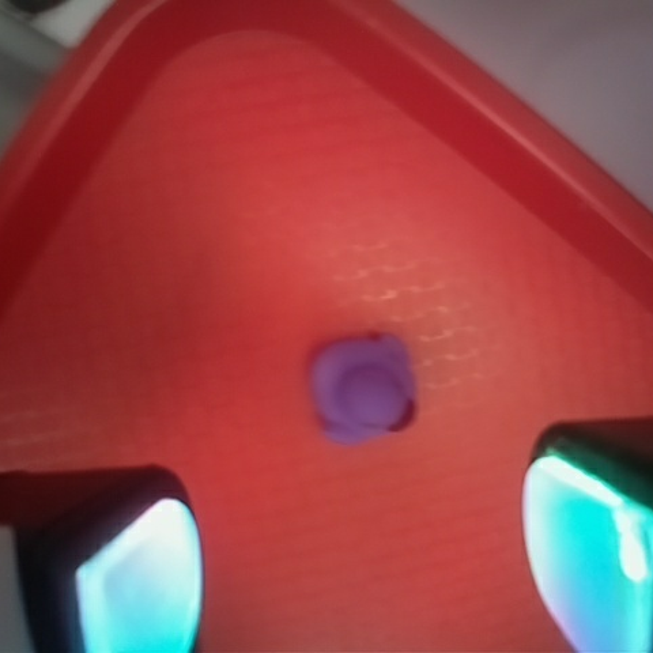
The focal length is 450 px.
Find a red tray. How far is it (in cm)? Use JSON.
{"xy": [244, 184], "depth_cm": 14.1}
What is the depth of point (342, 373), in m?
0.142
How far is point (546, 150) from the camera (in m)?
0.137
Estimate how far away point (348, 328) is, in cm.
15.0
